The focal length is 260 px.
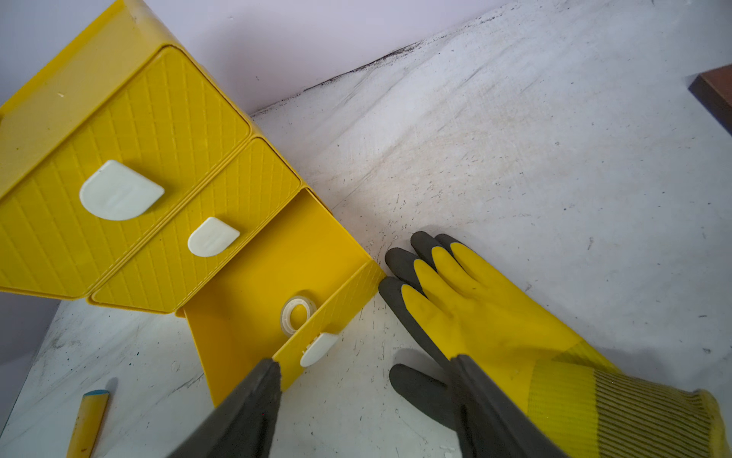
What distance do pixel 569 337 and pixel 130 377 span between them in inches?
20.35

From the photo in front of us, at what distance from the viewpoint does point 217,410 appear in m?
0.069

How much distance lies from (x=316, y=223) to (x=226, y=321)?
0.514ft

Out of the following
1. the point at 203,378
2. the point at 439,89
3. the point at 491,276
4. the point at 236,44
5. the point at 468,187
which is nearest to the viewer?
the point at 491,276

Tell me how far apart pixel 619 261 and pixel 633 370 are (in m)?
0.078

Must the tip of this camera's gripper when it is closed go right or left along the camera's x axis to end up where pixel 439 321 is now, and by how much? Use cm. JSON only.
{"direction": "right", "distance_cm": 6.4}

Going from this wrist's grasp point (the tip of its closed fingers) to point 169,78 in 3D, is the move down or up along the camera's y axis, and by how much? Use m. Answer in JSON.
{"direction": "up", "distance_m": 0.134}

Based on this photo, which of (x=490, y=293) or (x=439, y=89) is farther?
(x=439, y=89)

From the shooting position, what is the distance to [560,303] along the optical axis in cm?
21.9

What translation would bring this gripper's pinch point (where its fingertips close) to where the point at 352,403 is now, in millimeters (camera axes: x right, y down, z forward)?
(-9, 108, 148)

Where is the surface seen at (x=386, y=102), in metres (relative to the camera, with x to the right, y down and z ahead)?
(0.039, -0.171, 0.392)

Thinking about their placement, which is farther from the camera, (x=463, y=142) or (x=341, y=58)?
(x=341, y=58)

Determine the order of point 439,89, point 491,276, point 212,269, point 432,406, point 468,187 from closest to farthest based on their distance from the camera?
point 432,406 → point 491,276 → point 212,269 → point 468,187 → point 439,89

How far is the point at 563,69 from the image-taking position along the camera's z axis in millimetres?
308

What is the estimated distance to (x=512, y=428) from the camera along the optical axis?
60mm

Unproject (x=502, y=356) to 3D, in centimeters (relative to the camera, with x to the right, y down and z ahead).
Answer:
(10.7, 9.4, 19.4)

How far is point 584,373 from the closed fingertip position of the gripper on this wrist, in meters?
0.170

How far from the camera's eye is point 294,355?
0.762 feet

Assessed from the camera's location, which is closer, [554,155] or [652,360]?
[652,360]

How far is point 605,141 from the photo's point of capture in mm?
259

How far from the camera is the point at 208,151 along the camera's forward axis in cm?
19.5

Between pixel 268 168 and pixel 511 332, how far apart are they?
0.244 meters

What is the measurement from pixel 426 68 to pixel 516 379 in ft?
1.269

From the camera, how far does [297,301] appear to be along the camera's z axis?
291 millimetres

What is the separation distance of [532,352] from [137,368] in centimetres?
47.9

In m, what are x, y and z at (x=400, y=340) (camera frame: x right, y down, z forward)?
(0.039, 0.107, 0.251)

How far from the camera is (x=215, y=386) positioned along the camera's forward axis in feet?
0.774
